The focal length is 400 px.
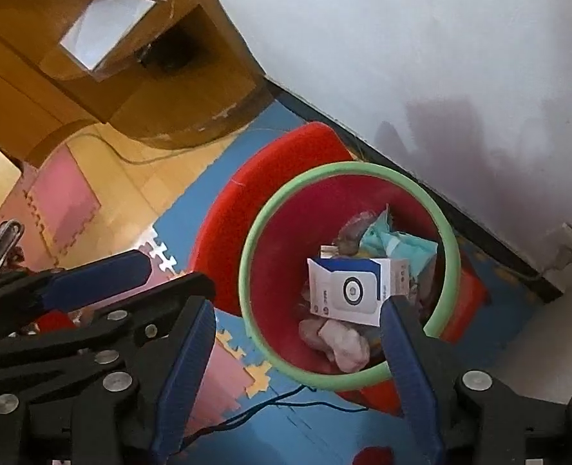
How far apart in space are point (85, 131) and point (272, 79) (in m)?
0.859

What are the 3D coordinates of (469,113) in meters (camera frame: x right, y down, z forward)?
(0.229, -0.146, 0.442)

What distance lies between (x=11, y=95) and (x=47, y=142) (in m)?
0.328

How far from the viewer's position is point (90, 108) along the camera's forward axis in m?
1.117

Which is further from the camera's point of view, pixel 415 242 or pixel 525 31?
pixel 415 242

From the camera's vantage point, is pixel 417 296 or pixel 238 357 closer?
pixel 417 296

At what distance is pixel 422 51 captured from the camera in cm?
41.0

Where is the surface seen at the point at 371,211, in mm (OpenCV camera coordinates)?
(110, -27, 506)

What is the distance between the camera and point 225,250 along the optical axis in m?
0.501

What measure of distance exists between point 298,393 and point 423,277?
549mm

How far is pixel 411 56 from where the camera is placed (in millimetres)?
437

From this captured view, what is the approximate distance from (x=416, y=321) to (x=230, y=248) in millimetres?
415

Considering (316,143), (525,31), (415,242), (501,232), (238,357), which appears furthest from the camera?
(238,357)

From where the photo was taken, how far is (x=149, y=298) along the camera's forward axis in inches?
5.31

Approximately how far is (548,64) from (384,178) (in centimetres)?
21.4

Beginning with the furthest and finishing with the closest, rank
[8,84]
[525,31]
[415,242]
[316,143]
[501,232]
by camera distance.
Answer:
1. [8,84]
2. [501,232]
3. [316,143]
4. [415,242]
5. [525,31]

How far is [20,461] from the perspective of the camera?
53mm

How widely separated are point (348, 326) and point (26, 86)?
1232 mm

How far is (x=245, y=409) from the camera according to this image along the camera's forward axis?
34.60 inches

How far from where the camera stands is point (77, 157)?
53.69 inches

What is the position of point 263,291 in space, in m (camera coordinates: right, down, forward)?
(-0.028, 0.072, 0.481)

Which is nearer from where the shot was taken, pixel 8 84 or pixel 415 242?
pixel 415 242

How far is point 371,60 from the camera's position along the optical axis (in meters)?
0.522
